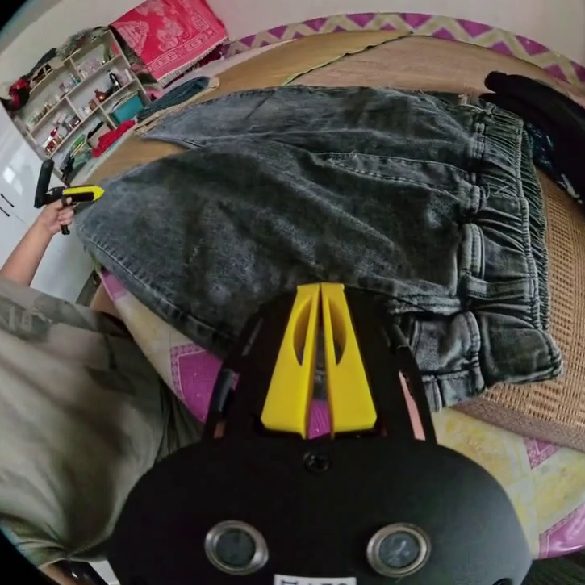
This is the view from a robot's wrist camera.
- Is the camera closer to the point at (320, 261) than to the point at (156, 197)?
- yes
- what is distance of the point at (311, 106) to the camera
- 0.467 metres
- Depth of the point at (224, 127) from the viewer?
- 0.547 metres
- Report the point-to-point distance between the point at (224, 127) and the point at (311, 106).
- 0.253 metres
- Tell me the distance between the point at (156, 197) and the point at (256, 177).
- 0.303 metres
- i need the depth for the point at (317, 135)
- 0.387 metres
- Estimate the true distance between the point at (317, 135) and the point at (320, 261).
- 0.280 metres
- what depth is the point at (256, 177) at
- 0.388 metres
